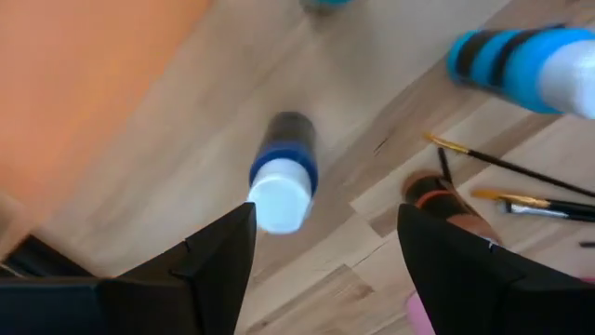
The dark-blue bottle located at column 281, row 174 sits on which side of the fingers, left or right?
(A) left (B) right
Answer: (A) left
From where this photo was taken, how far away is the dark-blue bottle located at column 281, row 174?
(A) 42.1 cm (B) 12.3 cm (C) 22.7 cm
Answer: (B) 12.3 cm
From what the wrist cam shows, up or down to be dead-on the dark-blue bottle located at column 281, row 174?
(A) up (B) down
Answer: (A) up
